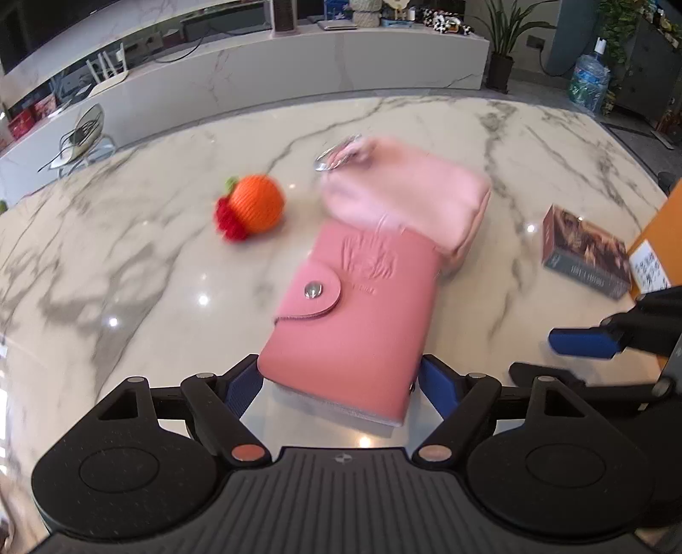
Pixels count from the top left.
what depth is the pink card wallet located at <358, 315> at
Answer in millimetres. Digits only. 148
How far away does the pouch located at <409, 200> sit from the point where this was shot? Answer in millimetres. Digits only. 200
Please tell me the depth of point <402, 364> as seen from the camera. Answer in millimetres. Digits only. 136
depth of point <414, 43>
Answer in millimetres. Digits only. 1105
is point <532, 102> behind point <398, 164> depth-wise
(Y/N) Y
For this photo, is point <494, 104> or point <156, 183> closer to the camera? point <156, 183>
